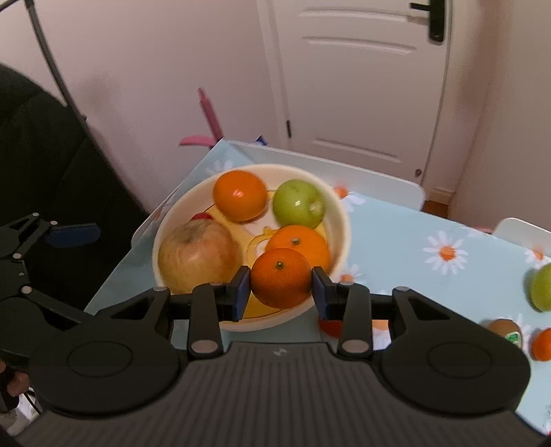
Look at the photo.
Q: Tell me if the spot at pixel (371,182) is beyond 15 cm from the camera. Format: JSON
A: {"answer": true}
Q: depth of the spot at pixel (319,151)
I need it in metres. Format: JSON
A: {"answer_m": 1.399}
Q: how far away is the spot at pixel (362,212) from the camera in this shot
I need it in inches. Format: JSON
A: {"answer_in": 11.2}
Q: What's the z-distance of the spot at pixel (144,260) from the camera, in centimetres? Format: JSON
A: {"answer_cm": 26.2}
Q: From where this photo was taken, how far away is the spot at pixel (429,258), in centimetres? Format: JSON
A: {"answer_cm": 23.2}
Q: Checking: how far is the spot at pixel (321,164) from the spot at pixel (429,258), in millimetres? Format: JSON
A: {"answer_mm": 163}
